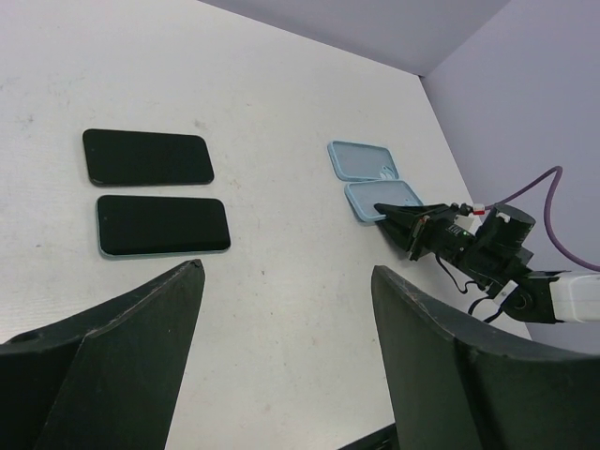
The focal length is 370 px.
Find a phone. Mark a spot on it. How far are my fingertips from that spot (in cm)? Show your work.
Where the fingertips would meet: at (285, 271), depth ≈ 14.9 cm
Phone: at (124, 158), depth ≈ 42.2 cm
Ahead = object depth - fingertip depth = 42.2 - 14.9 = 27.3 cm
Right of the fingertips ≈ -19.5 cm
Down from the fingertips ≈ -9.8 cm
Distance = √(ahead² + right² + down²) = √(27.3² + (-19.5)² + (-9.8)²) = 35.0 cm
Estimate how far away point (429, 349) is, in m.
0.08
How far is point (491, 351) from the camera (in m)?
0.07
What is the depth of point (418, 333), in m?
0.09
